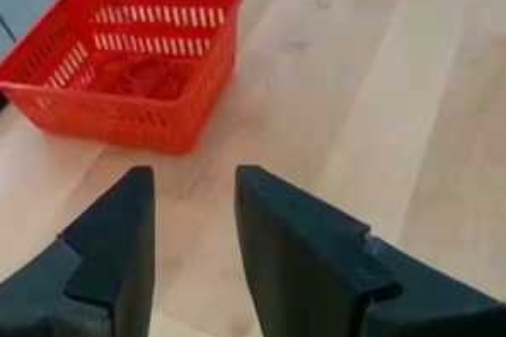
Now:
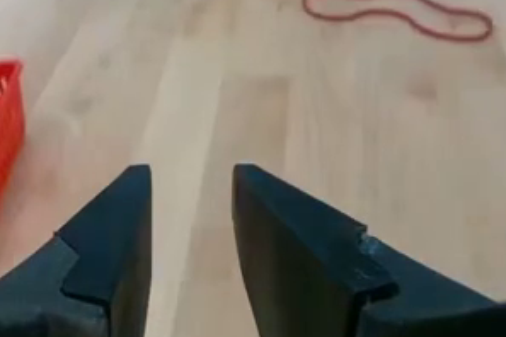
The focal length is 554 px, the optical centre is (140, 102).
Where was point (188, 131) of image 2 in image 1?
[415, 85]
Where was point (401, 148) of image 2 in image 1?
out of view
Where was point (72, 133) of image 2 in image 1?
[282, 72]
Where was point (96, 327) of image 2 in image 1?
on the gripper
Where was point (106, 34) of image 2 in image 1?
out of view
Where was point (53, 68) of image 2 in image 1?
[265, 6]
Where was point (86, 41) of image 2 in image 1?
out of view
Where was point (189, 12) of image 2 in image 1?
out of view
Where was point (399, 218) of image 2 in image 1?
out of view
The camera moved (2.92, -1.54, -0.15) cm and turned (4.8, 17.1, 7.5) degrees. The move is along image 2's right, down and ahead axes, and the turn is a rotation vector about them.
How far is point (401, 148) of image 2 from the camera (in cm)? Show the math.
Match in image 1: out of view, so can't triangulate
Estimated depth: about 32.5 cm
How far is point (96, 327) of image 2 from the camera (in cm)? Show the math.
Match in image 1: it moves with the camera, so can't triangulate
Estimated depth: about 5.3 cm
